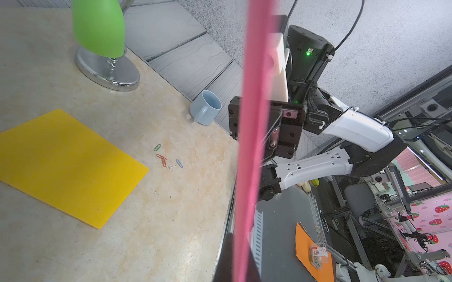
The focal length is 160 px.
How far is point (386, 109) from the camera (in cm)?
60.6
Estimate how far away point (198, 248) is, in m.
0.367
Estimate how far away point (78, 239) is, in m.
0.252
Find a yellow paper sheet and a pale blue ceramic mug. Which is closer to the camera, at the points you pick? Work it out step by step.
Yellow paper sheet: at (60, 162), depth ≈ 28.3 cm
Pale blue ceramic mug: at (206, 106), depth ≈ 55.0 cm
Depths: 28.3 < 55.0
Closer to the camera: yellow paper sheet
